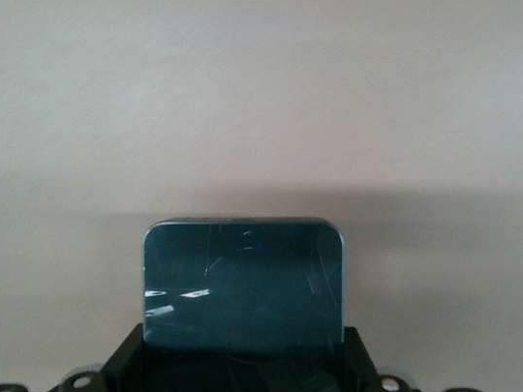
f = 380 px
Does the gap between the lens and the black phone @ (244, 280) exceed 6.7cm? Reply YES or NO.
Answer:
YES
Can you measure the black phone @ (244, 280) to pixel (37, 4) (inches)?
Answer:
6.5in
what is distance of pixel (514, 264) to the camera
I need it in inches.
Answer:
7.6in
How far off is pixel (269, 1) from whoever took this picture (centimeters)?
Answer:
18.0cm
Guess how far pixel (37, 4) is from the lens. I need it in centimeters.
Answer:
18.2cm
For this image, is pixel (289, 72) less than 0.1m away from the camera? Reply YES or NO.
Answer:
NO
